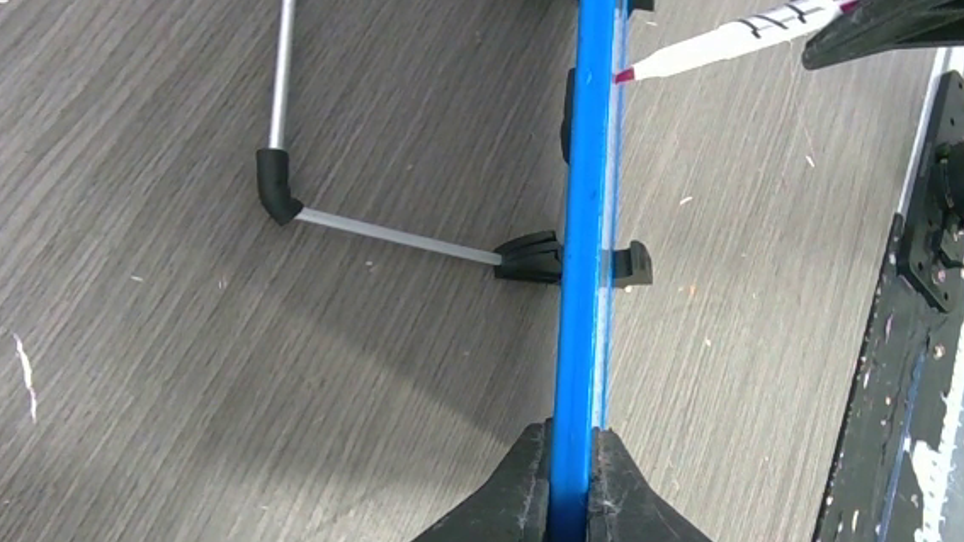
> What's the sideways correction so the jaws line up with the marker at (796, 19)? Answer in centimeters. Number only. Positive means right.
6.9
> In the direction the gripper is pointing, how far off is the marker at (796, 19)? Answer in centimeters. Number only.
13.8
